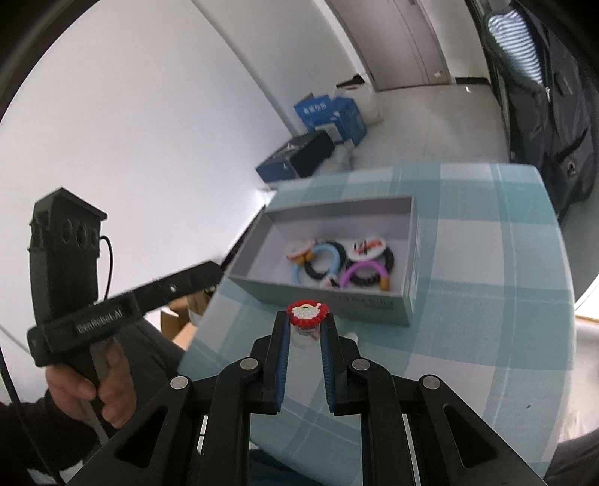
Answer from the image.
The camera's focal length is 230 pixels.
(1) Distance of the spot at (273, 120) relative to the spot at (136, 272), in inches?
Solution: around 41.3 in
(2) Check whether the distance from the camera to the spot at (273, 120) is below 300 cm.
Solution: yes
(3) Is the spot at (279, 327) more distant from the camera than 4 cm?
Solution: yes
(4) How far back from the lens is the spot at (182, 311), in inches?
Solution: around 33.8 in
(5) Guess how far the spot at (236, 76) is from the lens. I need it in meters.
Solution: around 0.889 m
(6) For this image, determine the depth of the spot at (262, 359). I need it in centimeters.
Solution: around 8.4 cm
